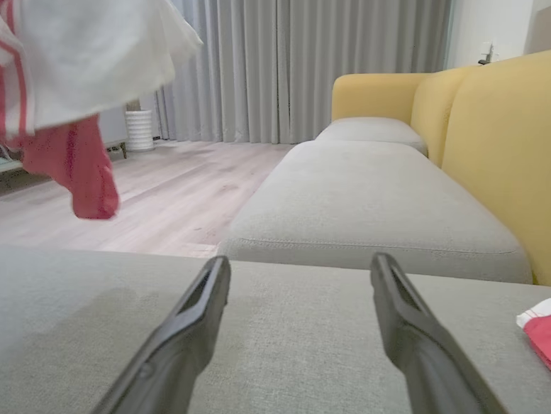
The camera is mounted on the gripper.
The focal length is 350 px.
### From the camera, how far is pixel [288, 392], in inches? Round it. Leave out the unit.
9

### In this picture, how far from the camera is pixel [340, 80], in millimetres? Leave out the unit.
2829

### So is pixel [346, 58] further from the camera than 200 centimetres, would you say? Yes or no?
Yes.

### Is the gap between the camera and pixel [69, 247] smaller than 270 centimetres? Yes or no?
Yes.

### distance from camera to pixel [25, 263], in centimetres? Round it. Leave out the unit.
46

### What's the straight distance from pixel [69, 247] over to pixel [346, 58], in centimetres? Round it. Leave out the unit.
299

